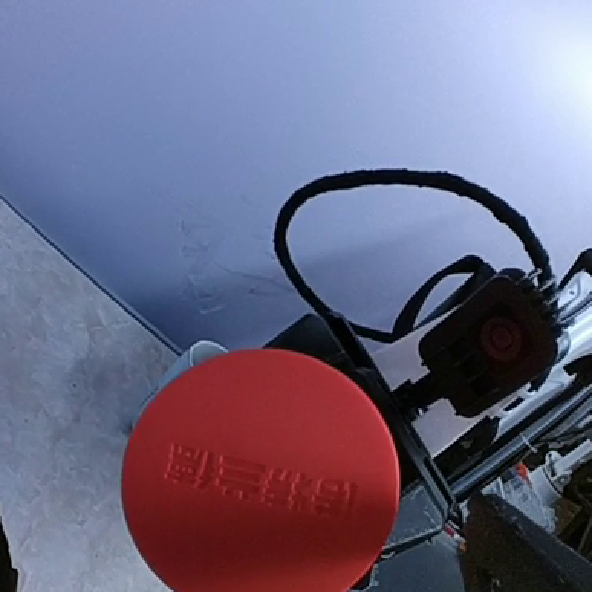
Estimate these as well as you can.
[request] How much should the claw move across and up or down to aim at the red cap located at (x=260, y=482)? Answer in a sentence.
[reply] To face the red cap located at (x=260, y=482) head-on, the hand should translate 0.2 in right and 0.6 in up.
